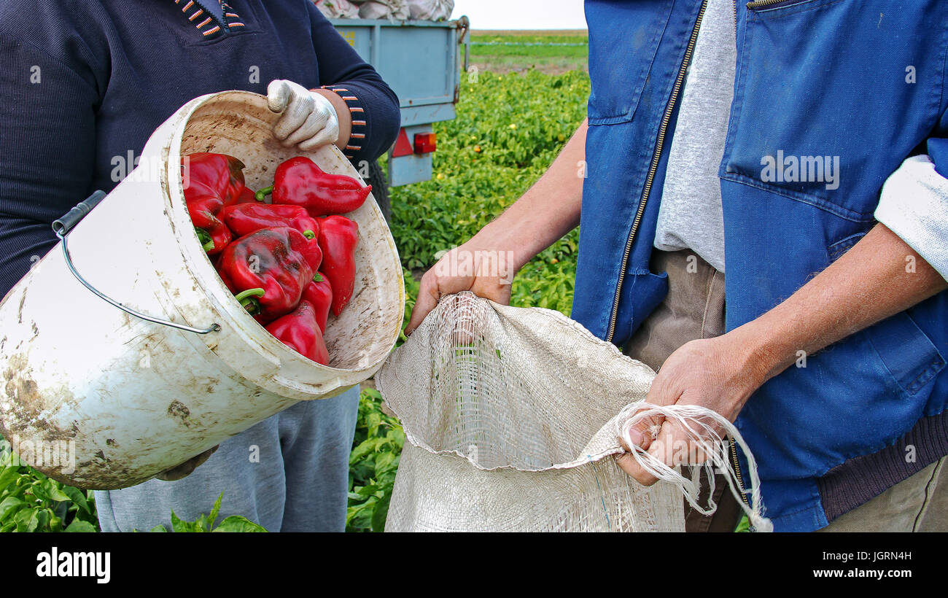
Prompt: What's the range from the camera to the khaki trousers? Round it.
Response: 128 cm

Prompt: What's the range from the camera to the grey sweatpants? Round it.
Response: 139 cm

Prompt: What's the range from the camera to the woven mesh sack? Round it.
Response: 129 cm

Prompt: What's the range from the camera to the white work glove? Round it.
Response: 118 cm

